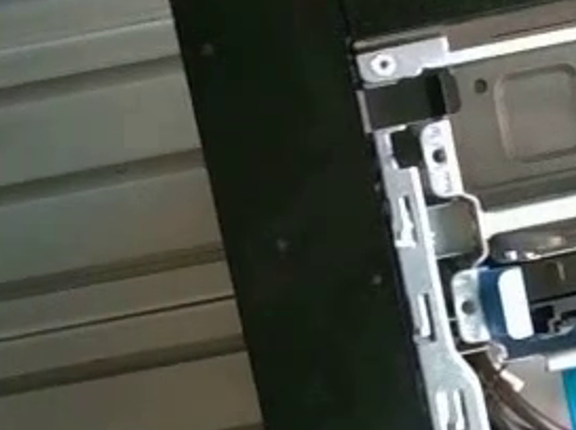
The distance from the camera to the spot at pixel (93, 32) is 14.3 inches.
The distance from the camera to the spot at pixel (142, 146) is 14.3 inches.
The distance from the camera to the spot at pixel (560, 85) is 13.5 inches.
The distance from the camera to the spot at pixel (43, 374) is 14.6 inches.
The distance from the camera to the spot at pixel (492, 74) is 13.5 inches.
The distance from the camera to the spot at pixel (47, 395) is 14.6 inches.
